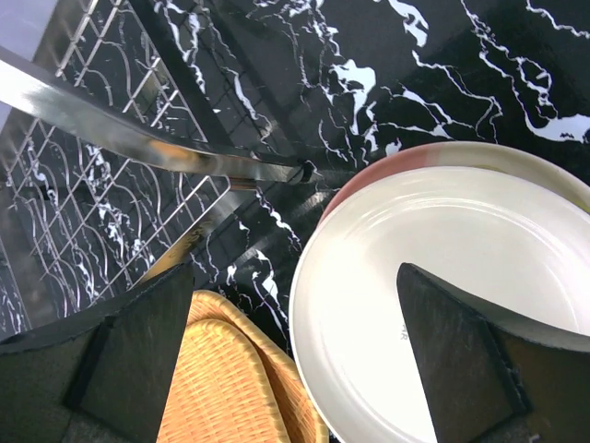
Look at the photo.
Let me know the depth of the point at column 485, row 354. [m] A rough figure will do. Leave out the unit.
0.08
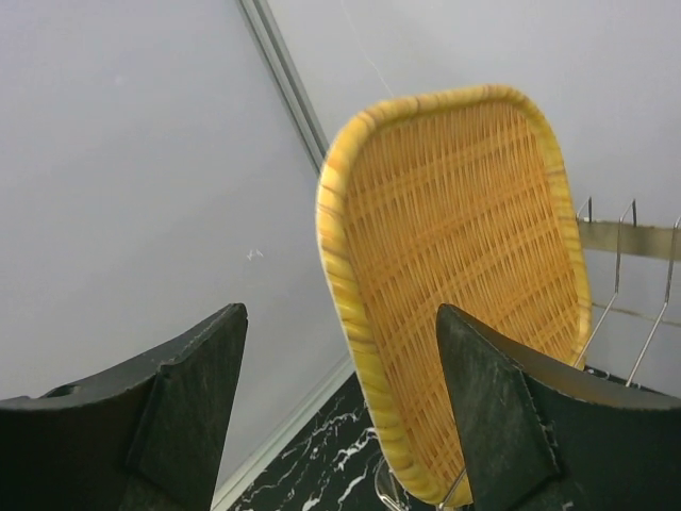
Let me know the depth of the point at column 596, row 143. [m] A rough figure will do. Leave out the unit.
0.39
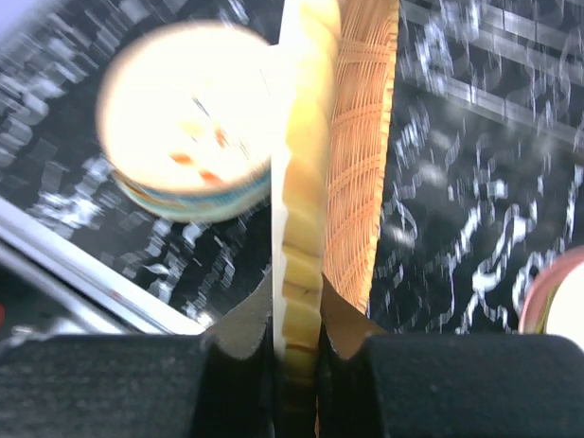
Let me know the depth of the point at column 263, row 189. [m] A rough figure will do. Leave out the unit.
0.38
